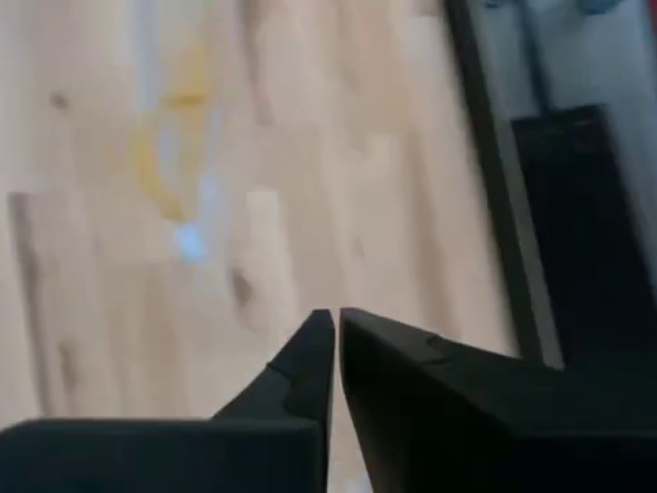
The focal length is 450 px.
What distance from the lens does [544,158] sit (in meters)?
0.632

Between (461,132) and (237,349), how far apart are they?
0.268 meters

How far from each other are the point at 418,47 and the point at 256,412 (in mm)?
400

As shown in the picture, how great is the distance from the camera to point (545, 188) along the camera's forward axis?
62.7 cm

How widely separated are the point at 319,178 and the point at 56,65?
0.654 ft

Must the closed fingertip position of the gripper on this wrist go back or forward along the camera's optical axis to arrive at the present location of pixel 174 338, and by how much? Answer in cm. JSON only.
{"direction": "forward", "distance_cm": 18.1}

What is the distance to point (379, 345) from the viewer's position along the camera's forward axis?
8.4 centimetres

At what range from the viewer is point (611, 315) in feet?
2.118

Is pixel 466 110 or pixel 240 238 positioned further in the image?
pixel 466 110

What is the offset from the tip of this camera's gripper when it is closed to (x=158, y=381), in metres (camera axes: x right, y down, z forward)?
(-0.114, 0.070, 0.174)

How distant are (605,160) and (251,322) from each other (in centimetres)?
61.0

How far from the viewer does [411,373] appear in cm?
7.2

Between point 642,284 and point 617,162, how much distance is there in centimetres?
18.1

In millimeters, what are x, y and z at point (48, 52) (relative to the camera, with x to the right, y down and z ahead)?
(-189, -131, 282)

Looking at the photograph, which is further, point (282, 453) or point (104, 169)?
point (104, 169)

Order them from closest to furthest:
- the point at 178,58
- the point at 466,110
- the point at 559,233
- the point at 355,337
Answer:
the point at 355,337, the point at 178,58, the point at 466,110, the point at 559,233

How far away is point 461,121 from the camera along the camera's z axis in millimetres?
403

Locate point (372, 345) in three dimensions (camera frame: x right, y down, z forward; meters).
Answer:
(0.008, 0.019, 0.087)

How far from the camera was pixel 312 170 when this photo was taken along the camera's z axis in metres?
0.344

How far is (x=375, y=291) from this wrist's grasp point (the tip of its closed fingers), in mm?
245

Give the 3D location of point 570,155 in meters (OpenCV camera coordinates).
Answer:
(0.338, -0.128, 0.651)

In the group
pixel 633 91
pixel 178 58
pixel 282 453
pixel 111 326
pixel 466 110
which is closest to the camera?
pixel 282 453

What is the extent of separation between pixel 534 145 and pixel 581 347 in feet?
0.915

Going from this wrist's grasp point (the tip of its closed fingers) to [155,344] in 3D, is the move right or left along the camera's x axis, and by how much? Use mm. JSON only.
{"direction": "left", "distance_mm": 117}

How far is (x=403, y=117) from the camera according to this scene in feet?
1.251

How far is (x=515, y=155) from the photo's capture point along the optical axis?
61.4cm

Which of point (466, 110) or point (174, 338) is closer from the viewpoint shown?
point (174, 338)
